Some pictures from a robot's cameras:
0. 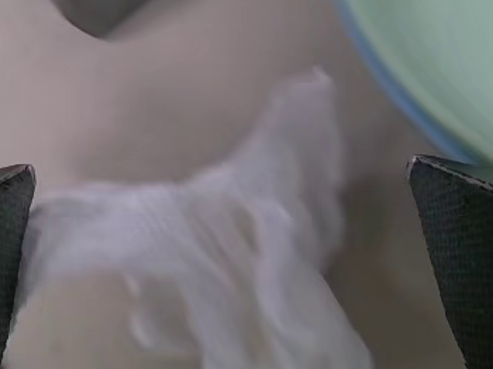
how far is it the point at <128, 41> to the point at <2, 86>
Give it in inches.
1.9 inches
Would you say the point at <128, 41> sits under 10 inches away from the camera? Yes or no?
Yes
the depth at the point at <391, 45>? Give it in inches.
5.1 inches
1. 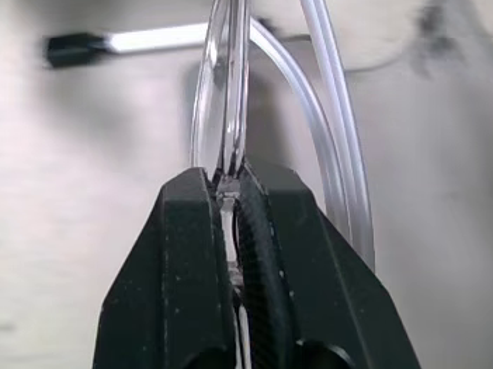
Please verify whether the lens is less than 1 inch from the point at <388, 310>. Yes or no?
No
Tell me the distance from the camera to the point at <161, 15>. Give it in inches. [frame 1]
10.2 inches
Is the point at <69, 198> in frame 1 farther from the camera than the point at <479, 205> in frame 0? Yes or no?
Yes
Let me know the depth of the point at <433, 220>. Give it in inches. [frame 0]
3.8 inches
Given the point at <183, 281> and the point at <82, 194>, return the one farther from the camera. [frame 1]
The point at <82, 194>
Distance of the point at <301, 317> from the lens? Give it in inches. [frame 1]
2.5 inches
